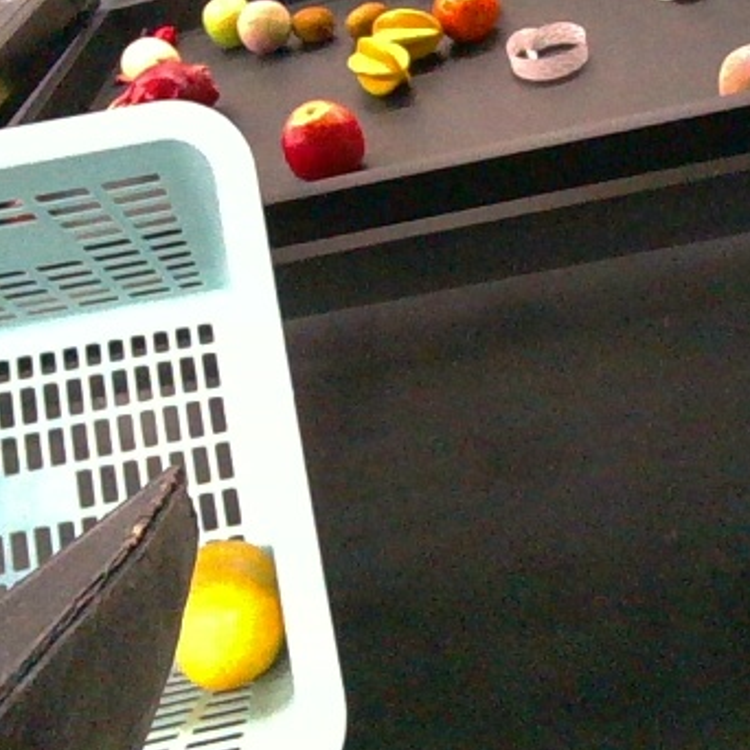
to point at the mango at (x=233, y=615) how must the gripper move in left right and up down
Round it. 12 centimeters to the left, 28 centimeters down.
